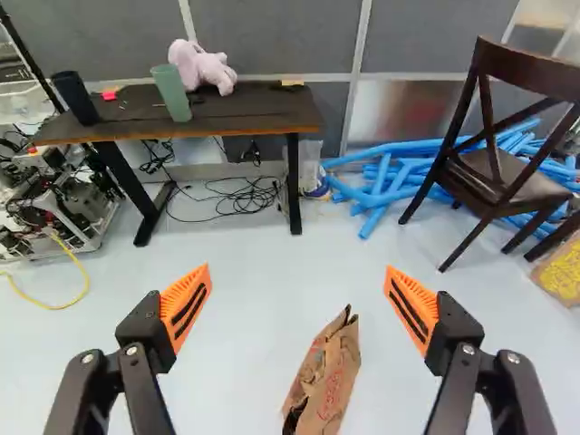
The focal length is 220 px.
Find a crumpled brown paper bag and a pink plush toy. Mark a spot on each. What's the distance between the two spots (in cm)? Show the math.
Crumpled brown paper bag: pixel (327, 381), depth ~ 59.0 cm
Pink plush toy: pixel (202, 67), depth ~ 96.4 cm
Gap across the image ~ 125.1 cm
Depth gap = 96.4 - 59.0 = 37.4 cm
Total distance = sqrt(gap across the image**2 + depth gap**2) = sqrt(125.1**2 + 37.4**2) = 130.6 cm
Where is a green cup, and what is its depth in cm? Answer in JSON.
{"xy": [171, 91], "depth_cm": 72.6}
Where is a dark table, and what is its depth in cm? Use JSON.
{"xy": [227, 120], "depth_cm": 83.1}
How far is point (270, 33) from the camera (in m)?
1.080
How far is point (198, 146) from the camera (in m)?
1.472
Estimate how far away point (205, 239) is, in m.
1.243
